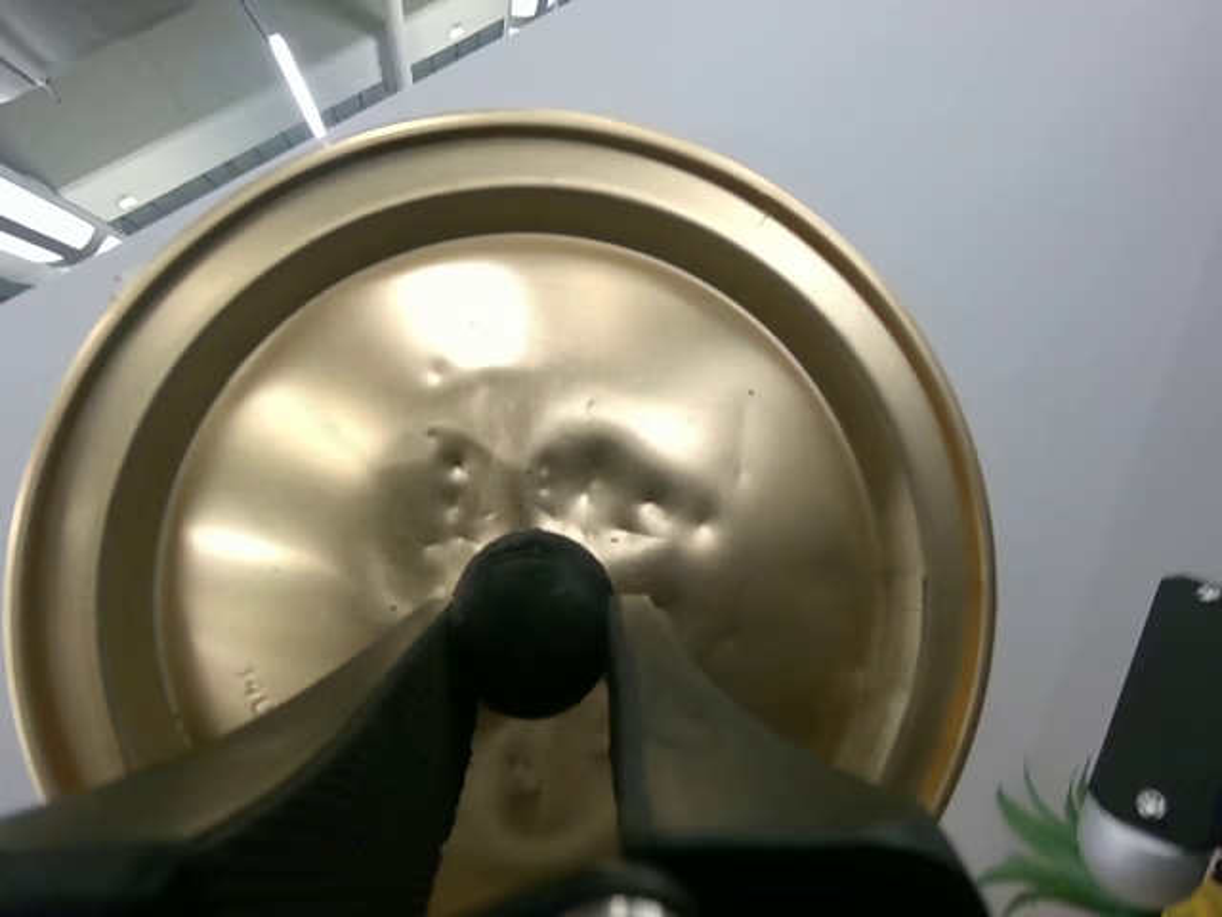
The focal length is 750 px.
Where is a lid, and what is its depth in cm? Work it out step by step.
Location: (464, 329)
Opposite edges: (39, 449), (976, 465)
Size in pixels = √((976 - 39)² + (465 - 449)²) = 937 px
True size ≈ 19.3 cm
Depth = focal length × true size / size in pixels = 750 × 19.3 / 937 = 15.4 cm
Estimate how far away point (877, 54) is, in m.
0.43
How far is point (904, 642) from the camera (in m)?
0.16
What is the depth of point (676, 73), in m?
0.43
